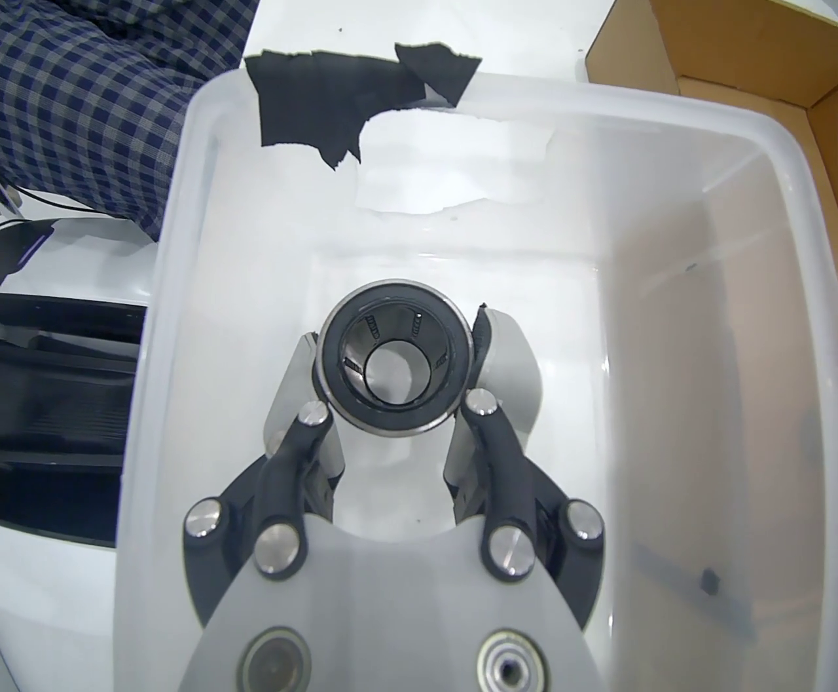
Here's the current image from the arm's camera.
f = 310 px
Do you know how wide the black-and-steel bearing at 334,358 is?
Around 0.052 meters across.
